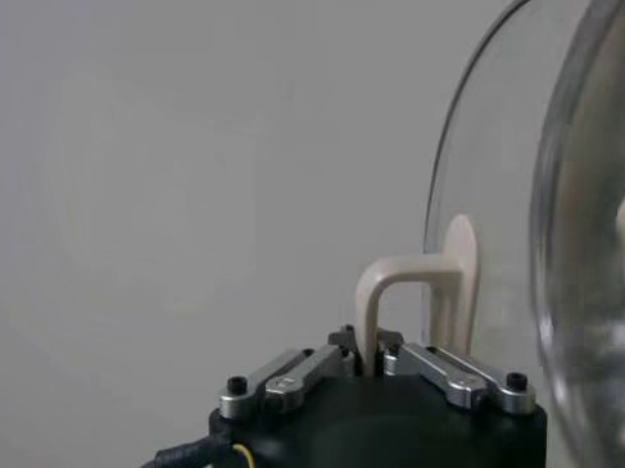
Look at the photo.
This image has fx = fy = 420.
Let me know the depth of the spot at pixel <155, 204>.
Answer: 54.7 cm
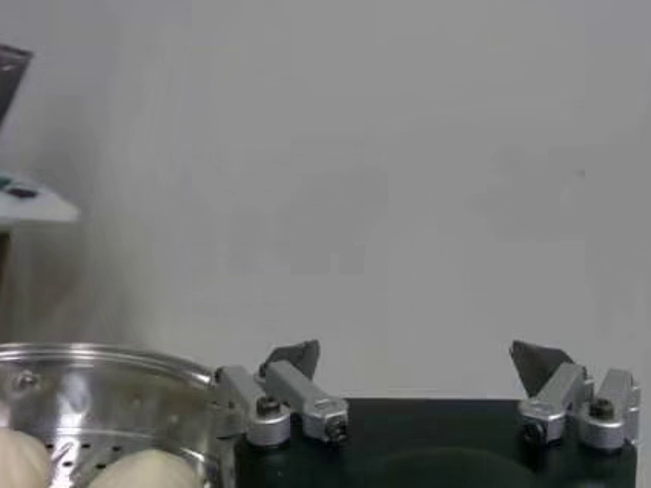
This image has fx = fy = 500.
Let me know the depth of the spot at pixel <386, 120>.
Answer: 57.4 cm
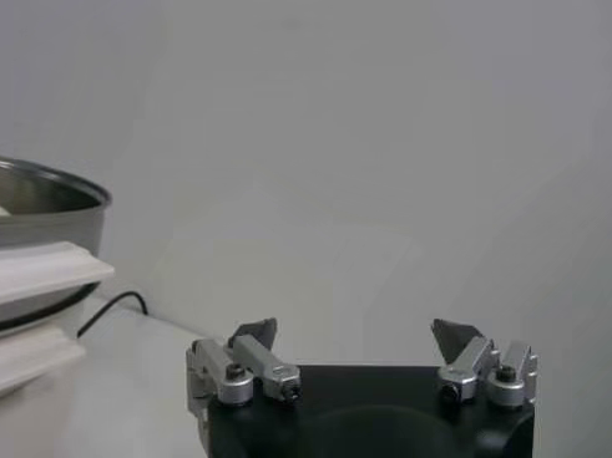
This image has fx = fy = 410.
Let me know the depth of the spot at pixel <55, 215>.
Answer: 27.5 cm
